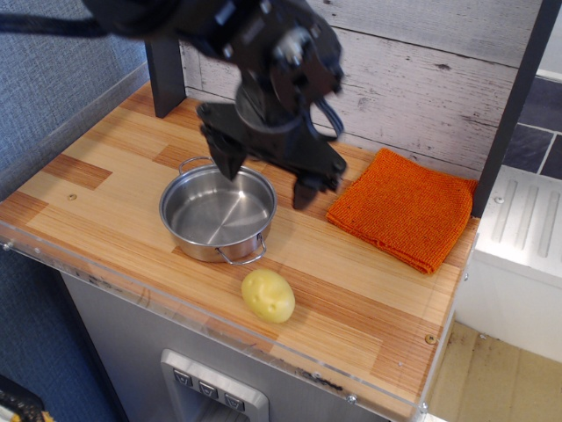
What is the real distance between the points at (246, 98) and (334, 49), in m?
0.06
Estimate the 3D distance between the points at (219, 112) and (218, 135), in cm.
1.7
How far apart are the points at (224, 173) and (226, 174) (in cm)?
0.1
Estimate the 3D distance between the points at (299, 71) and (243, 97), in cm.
5.8
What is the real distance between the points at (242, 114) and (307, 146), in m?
0.06
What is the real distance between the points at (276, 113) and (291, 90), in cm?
3.0
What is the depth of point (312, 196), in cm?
34.9
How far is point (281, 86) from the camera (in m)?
0.24
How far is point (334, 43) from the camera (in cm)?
26.3
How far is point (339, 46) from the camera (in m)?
0.26
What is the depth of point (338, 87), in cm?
27.5
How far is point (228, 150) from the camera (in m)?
0.35
